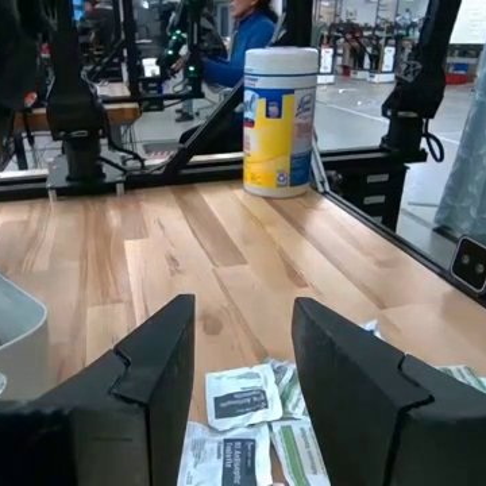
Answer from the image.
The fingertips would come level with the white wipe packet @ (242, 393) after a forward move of 150 mm.
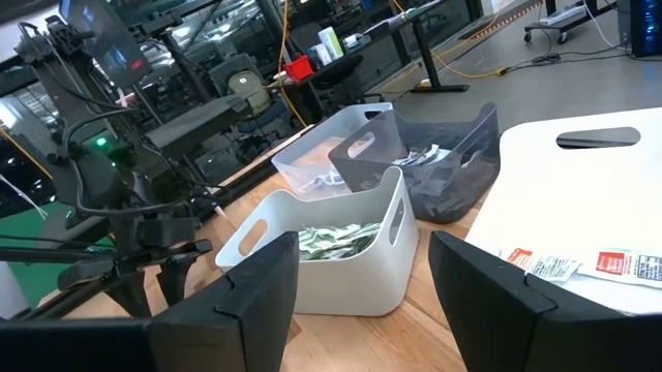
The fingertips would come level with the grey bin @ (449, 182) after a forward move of 240 mm.
